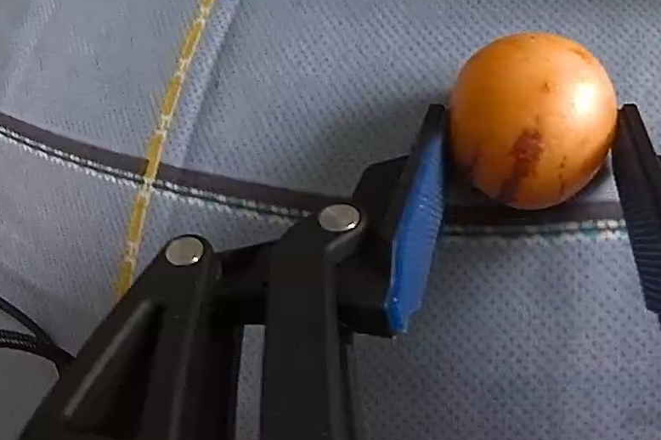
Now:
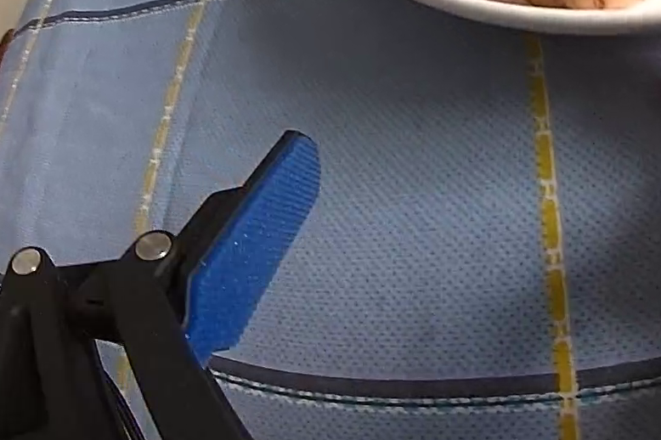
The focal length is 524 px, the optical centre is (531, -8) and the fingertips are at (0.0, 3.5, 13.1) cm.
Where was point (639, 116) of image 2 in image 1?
out of view
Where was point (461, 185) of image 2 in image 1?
[603, 10]
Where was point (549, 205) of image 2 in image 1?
out of view
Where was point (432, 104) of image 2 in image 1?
out of view
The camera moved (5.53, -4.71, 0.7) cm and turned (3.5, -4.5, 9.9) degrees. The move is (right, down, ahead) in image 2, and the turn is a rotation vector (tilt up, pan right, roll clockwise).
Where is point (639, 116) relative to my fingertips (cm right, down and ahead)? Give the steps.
Same point in image 1: out of view, so can't triangulate
Depth ≈ 15.2 cm
Right of the camera ≈ 3.3 cm
Down from the camera ≈ 3.8 cm
From the fingertips = (right, down, depth) − fingertips = (3.3, 3.8, 15.2) − (0.0, 3.5, 13.1) = (3.3, 0.3, 2.1) cm
Would closing now pinch that exact spot? no
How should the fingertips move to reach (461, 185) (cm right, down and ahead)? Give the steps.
Same point in image 1: (603, 10)
Lens distortion: small
Without the rotation = (603, 10) rotated by (-3.5, 4.5, -9.9) degrees = (650, 26)
Shift in x = 650 − 461 = 189 px
Pixels from centre = 650 − 531 = 119 px
Depth = (focal length × move right − pixels from centre × move ahead) ÷ shift = (524 × 5.53 − 119 × 0.7) ÷ 189 = (2897.72 − 83.3) ÷ 189 = 2814.42 ÷ 189 = 14.9 cm
Right of the camera ≈ -2.1 cm
Down from the camera ≈ 5.8 cm
From the fingertips = (right, down, depth) − fingertips = (-2.1, 5.8, 14.9) − (0.0, 3.5, 13.1) = (-2.1, 2.3, 1.8) cm
Would closing now pinch that exact spot? no
